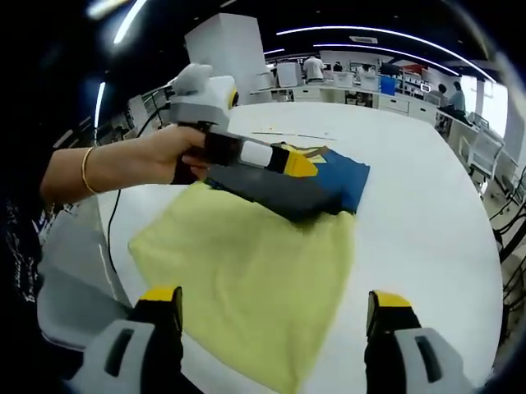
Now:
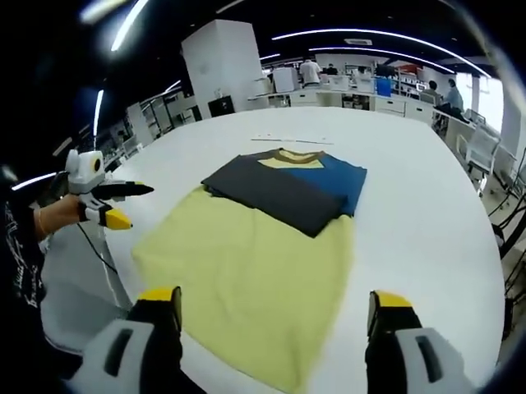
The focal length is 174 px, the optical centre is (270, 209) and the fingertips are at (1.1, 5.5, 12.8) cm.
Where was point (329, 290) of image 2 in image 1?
[327, 289]
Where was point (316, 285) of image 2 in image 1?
[314, 283]
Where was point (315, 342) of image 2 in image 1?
[313, 342]
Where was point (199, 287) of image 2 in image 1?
[198, 284]
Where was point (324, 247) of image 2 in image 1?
[324, 244]
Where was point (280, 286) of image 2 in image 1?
[278, 283]
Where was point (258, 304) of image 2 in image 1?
[255, 302]
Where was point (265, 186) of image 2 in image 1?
[266, 180]
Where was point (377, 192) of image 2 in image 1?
[380, 189]
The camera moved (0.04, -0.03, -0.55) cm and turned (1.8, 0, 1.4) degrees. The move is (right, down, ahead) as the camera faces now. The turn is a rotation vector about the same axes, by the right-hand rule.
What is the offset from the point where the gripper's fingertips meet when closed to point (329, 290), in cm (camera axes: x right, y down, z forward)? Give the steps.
Match in image 1: (327, 289)
Lens distortion: too large to triangulate
Estimated depth ≈ 16.8 cm
Right of the camera ≈ 6.4 cm
Down from the camera ≈ 9.0 cm
Offset = (right, down, depth) − fingertips = (6.4, 9.0, 16.8) − (1.1, 5.5, 12.8) = (5.3, 3.5, 4.0) cm
Between the fingers? no
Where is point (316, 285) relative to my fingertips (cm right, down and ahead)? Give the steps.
Match in image 1: (314, 283)
Lens distortion: small
With the camera's turn undone = (314, 283) rotated by (-1.8, 0, -1.4) degrees = (317, 288)
Shift in y = 288 − 285 = 3 px, too small to triangulate
Estimated depth ≈ 17.6 cm
Right of the camera ≈ 5.1 cm
Down from the camera ≈ 8.5 cm
Offset = (right, down, depth) − fingertips = (5.1, 8.5, 17.6) − (1.1, 5.5, 12.8) = (4.0, 3.0, 4.8) cm
Between the fingers? no
